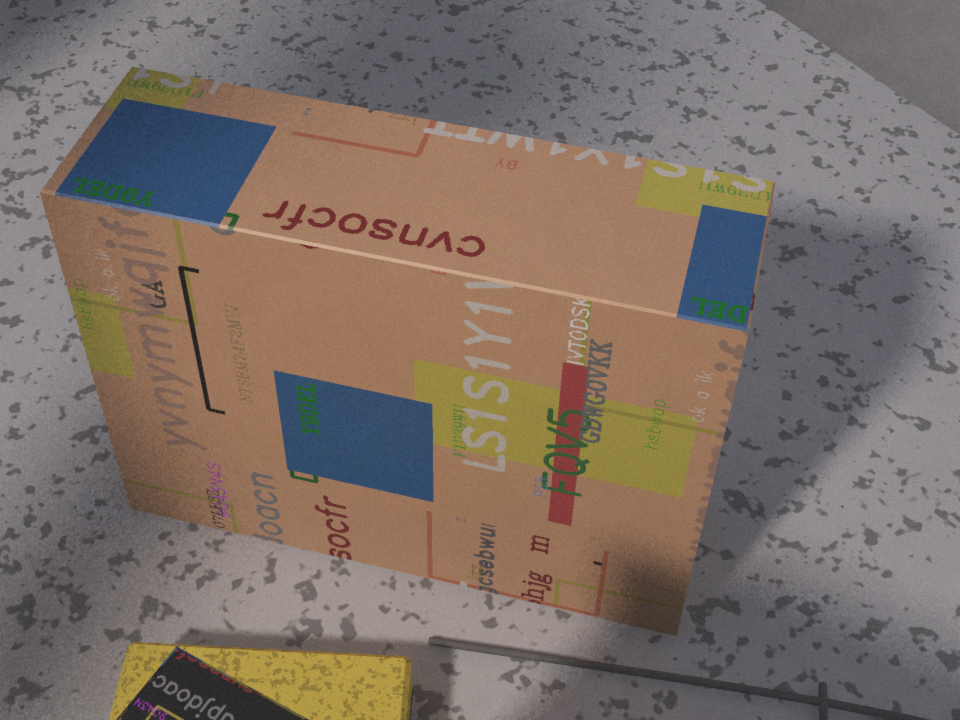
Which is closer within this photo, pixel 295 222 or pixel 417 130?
pixel 295 222

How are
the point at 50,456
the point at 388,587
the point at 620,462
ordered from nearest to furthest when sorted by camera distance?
the point at 620,462 → the point at 388,587 → the point at 50,456

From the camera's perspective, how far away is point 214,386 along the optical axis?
18.51 inches

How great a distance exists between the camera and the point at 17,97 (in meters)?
0.721

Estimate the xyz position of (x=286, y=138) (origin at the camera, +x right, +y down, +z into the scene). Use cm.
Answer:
(-6.2, -7.1, 44.0)

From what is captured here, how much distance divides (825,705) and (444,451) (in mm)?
165

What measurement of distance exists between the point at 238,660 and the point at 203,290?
0.131m

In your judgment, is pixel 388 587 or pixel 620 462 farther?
pixel 388 587

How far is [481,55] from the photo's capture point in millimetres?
753

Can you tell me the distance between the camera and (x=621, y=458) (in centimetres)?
44.2

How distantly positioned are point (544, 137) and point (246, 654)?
1.109ft

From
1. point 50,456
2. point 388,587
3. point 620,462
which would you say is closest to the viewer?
point 620,462

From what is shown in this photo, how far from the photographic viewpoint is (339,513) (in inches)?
19.96

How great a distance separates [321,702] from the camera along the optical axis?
0.461 metres

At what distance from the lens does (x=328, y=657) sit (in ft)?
1.552

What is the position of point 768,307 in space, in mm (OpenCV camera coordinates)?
(132, -24, 626)

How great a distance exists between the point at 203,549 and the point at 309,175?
0.576 feet

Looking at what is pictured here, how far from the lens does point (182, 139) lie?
439 mm

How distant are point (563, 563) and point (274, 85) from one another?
35.3 cm

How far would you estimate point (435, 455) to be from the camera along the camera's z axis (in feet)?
1.530

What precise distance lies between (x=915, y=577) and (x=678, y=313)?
0.203 m

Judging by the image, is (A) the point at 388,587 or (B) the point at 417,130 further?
(A) the point at 388,587

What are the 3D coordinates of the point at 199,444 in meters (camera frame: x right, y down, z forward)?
(-0.102, 0.031, 0.498)
